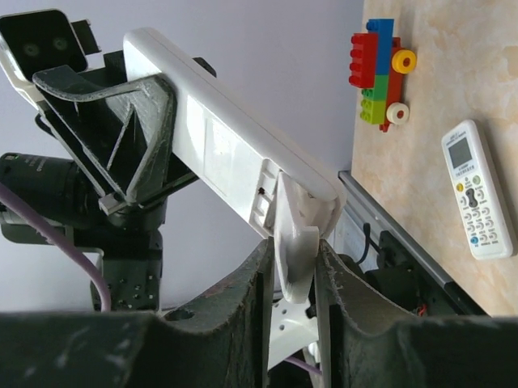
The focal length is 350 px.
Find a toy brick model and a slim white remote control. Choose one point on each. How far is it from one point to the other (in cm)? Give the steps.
Toy brick model: pixel (383, 61), depth ≈ 43.1 cm
Slim white remote control: pixel (486, 220), depth ≈ 31.7 cm
Gap across the image ≈ 20.1 cm
Depth gap = 43.1 - 31.7 = 11.4 cm
Total distance = √(gap across the image² + depth gap²) = √(20.1² + 11.4²) = 23.1 cm
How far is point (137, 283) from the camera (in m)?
0.314
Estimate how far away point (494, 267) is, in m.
0.344
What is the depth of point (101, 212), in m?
0.292
